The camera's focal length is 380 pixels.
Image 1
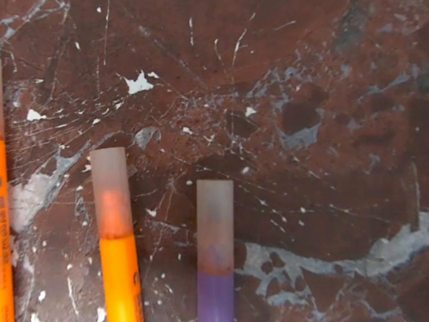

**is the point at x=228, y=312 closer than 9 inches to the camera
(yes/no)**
yes

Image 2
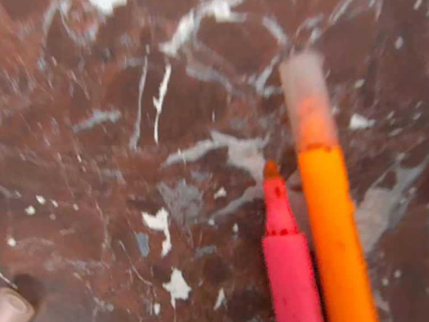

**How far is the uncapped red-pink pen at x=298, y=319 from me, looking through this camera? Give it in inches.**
Somewhere near 5.6 inches.

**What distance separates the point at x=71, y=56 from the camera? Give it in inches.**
That's 6.3 inches.

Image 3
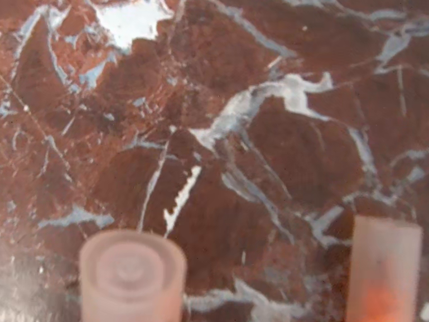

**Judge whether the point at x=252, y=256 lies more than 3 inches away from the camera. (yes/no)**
yes

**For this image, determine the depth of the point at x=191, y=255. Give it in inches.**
Maybe 4.5 inches.

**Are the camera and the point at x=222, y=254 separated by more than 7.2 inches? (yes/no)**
no

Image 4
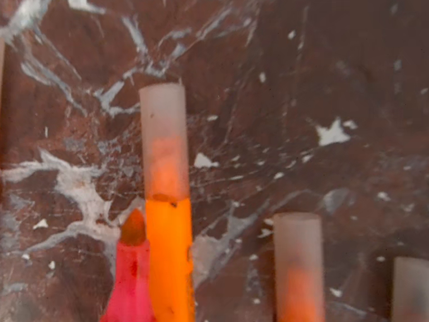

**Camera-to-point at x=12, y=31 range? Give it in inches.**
Roughly 4.6 inches from the viewpoint.

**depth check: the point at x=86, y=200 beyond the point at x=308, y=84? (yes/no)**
no

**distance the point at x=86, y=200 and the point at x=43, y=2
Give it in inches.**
roughly 2.6 inches

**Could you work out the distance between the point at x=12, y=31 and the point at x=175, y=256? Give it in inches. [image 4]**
It's about 3.5 inches.

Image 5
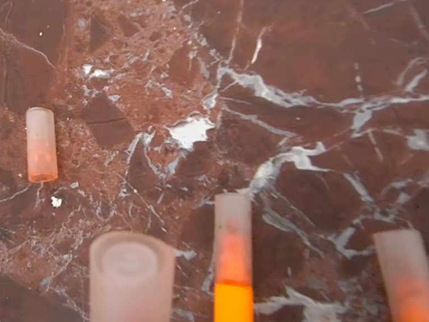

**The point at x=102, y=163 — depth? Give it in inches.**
Maybe 7.5 inches.

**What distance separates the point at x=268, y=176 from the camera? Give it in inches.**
I'd estimate 7.3 inches.

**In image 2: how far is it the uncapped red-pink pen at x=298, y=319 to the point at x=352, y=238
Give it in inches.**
approx 1.3 inches

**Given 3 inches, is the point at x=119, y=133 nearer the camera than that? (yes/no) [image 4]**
no

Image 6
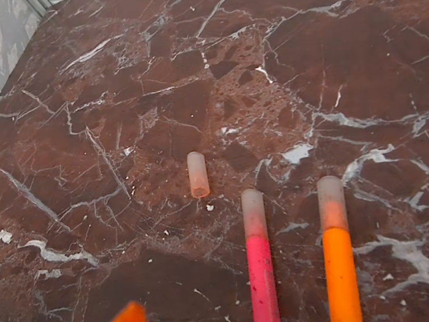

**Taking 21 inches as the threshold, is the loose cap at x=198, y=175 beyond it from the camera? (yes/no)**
no

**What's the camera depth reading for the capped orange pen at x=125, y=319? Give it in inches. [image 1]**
6.0 inches, roughly.

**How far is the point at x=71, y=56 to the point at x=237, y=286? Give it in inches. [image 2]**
Straight line: 4.6 inches.

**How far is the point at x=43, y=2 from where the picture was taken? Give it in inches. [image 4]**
I'd say 4.7 inches.

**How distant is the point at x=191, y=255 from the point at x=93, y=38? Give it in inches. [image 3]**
I get 2.6 inches.

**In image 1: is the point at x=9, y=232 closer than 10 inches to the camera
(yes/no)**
yes

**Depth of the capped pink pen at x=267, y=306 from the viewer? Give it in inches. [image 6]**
About 9.9 inches.

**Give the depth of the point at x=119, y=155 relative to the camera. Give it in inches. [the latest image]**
It's about 15.7 inches away.

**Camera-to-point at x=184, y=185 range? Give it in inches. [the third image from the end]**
Close to 5.0 inches.

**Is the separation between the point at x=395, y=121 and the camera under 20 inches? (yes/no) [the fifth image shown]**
yes

